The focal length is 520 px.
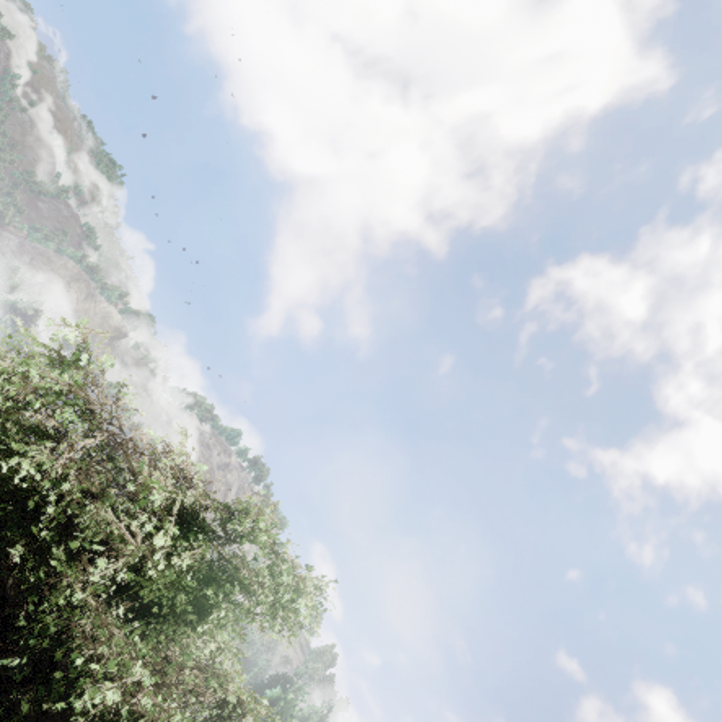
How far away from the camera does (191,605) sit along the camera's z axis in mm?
6203

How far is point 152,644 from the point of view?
611 centimetres

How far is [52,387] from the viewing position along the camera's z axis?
4402 mm

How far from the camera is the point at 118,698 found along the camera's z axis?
4.64 m

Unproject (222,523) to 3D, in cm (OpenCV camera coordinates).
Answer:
(-162, 191, 600)

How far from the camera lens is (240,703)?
7.21 metres

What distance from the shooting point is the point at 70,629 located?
512 cm

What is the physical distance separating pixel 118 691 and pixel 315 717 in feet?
216

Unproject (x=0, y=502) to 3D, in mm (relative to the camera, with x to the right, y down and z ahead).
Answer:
(-3497, 1392, 5016)

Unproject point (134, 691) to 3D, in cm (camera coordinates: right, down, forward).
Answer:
(-216, 317, 487)

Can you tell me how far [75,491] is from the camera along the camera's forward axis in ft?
15.9

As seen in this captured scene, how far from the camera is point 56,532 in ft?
15.7

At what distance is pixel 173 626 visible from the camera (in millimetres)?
6064
